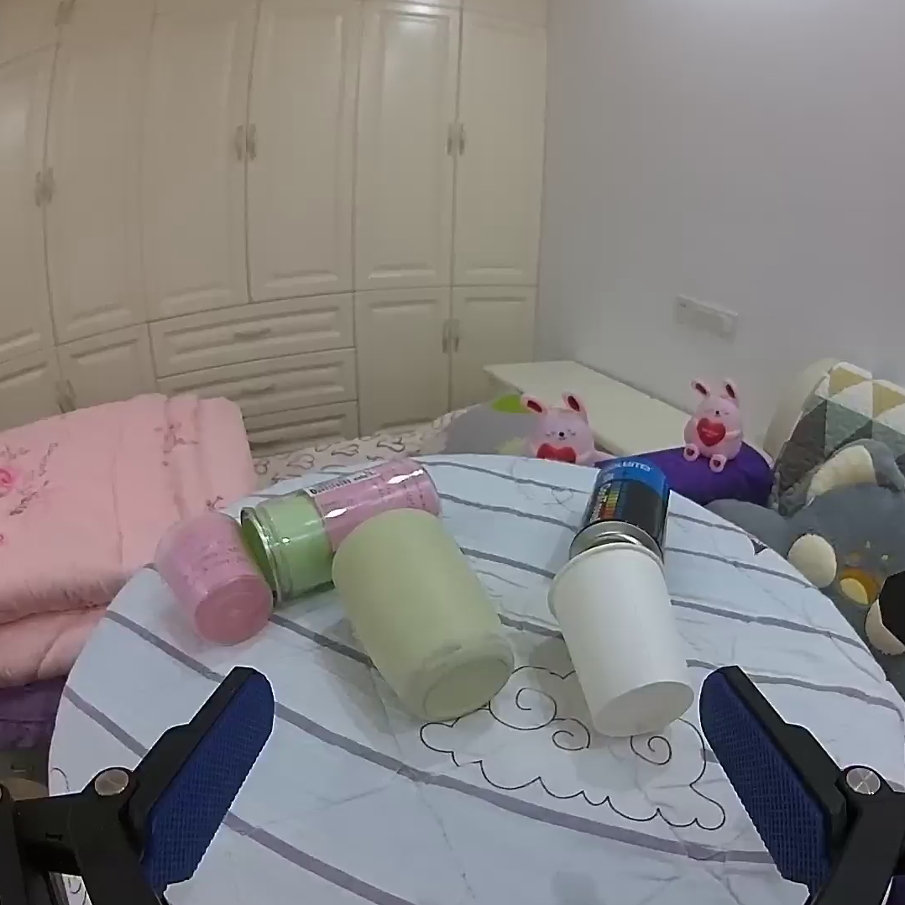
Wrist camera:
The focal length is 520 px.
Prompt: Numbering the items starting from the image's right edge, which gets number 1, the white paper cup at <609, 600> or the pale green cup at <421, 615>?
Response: the white paper cup

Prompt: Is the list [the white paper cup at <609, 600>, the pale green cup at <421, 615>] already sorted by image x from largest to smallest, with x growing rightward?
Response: yes

